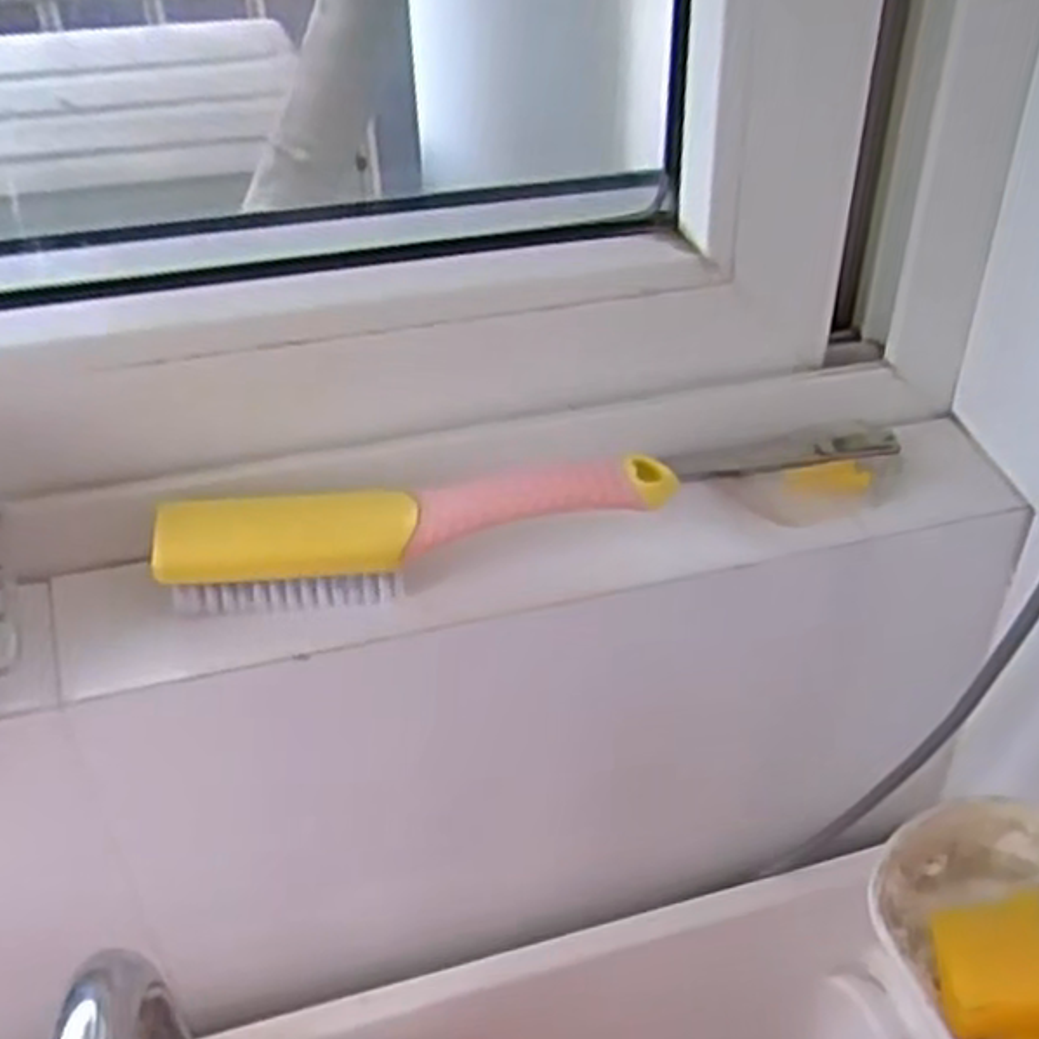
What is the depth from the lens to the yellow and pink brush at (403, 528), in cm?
43.3
